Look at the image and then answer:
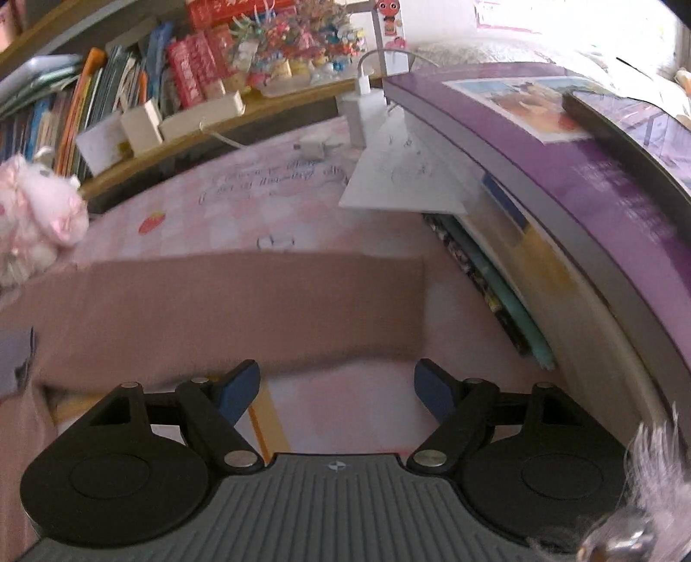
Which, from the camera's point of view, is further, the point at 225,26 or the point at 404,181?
the point at 225,26

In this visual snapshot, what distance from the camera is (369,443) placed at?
13.4cm

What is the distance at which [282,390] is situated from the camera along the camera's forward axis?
0.527 feet

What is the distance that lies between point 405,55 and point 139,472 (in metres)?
0.519

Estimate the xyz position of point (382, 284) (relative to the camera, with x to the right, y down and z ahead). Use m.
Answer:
(0.029, -0.002, 0.194)

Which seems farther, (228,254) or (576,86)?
(228,254)

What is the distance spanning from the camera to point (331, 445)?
0.137 metres

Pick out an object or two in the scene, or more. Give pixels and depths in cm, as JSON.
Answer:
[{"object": "charger", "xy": [363, 108], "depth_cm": 24.0}, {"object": "pink sleeve", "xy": [242, 311], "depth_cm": 19.5}]

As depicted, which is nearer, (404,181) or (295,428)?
(295,428)

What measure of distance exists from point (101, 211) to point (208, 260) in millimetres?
325

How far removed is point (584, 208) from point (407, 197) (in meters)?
0.120

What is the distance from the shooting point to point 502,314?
0.162 m

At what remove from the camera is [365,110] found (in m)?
0.241

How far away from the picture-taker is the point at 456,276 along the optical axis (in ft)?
0.621

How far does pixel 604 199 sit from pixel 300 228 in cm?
21.5

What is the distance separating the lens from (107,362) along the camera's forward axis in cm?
18.1

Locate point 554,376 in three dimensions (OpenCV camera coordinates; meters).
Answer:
(0.113, 0.045, 0.133)

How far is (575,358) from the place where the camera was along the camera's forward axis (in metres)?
0.072
